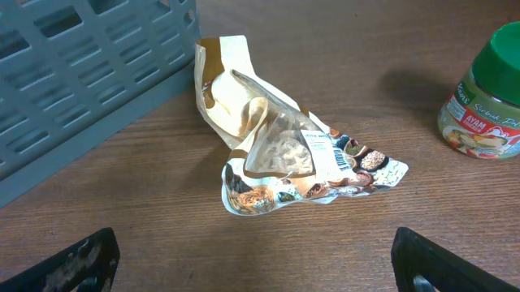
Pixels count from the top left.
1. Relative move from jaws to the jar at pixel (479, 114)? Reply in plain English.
162 mm to the right, 12 mm up and 113 mm forward, relative to the hand.
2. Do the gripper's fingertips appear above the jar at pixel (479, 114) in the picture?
No.
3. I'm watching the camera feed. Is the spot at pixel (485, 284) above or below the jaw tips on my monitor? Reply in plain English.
The spot at pixel (485, 284) appears below the jaw tips in the shot.
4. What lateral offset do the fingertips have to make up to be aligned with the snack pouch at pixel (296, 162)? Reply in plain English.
Just about 25 mm to the right.
